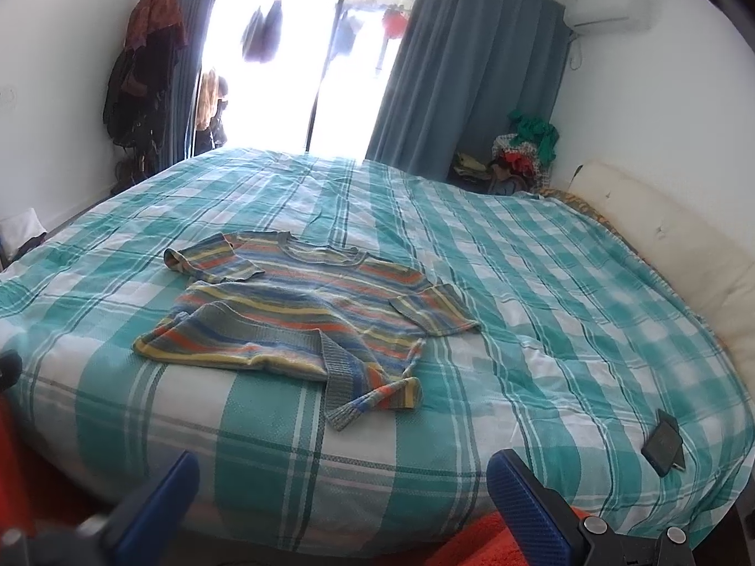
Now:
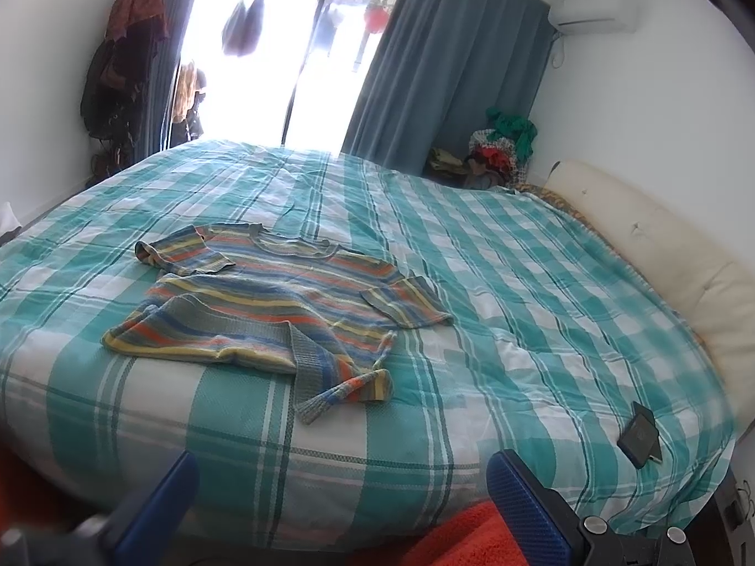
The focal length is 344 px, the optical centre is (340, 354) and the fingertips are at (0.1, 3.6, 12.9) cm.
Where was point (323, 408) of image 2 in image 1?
[353, 415]
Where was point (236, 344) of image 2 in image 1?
[267, 351]
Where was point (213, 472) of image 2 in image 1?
[241, 476]
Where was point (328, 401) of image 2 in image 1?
[359, 408]
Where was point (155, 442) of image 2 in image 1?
[185, 446]
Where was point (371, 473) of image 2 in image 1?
[399, 479]
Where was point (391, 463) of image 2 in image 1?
[419, 470]
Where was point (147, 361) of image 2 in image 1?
[178, 367]
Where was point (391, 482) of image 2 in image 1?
[419, 489]
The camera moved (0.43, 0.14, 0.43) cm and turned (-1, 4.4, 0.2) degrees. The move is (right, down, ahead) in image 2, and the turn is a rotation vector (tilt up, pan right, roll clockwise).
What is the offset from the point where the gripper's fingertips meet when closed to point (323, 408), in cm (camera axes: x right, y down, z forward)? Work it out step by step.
In image 1: (353, 415)
Lens distortion: small
Without the rotation = (353, 415) rotated by (1, -4.4, -0.2) degrees = (327, 409)
Disparity in x = 327 − 323 = 4 px, too small to triangulate
Depth by eye ≈ 31.4 cm
Right of the camera = (x − centre x) × depth ÷ focal length = (323 − 340) × 31.4 ÷ 344 = -1.6 cm
Down from the camera = (y − centre y) × depth ÷ focal length = (408 − 354) × 31.4 ÷ 344 = 4.9 cm
From the fingertips = (right, down, depth) − fingertips = (-1.6, 4.9, 31.4) − (0.1, 3.6, 12.9) = (-1.7, 1.3, 18.5) cm
Between the fingers? no
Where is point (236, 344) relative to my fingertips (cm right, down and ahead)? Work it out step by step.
In image 1: (267, 351)
Lens distortion: small
Without the rotation = (267, 351) rotated by (1, -4.4, -0.2) degrees = (239, 345)
Disparity in x = 239 − 236 = 3 px, too small to triangulate
Depth by eye ≈ 34.8 cm
Right of the camera ≈ -11.0 cm
Down from the camera ≈ -1.0 cm
From the fingertips = (right, down, depth) − fingertips = (-11.0, -1.0, 34.8) − (0.1, 3.6, 12.9) = (-11.1, -4.6, 21.9) cm
Between the fingers? no
